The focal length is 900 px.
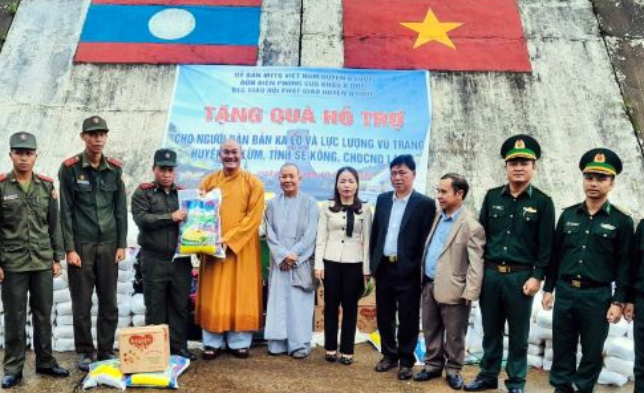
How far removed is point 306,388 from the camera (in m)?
6.48

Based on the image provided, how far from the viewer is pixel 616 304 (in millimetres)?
5886

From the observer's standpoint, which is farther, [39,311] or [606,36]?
[606,36]

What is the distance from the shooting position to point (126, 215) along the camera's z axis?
23.0 feet

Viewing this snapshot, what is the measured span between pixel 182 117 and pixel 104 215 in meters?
4.59

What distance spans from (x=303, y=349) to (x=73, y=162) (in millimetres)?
2410

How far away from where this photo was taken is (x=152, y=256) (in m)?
7.12

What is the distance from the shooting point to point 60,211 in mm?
6720

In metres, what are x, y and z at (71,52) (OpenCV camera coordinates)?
(-3.54, -2.03, 12.43)

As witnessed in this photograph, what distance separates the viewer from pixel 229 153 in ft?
23.6

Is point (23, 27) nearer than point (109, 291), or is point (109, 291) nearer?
point (109, 291)

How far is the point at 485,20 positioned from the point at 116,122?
5462 millimetres

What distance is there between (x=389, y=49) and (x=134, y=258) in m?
6.05

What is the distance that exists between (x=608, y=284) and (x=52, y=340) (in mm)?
4352

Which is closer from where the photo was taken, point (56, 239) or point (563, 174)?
point (56, 239)

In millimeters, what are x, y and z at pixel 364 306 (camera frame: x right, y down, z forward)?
(373, 968, 7967)

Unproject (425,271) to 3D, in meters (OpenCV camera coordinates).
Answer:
(0.78, 0.57, 6.88)

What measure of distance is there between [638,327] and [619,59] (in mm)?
7780

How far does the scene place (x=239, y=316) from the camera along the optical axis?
287 inches

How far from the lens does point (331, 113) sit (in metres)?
11.3

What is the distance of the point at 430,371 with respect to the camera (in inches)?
269
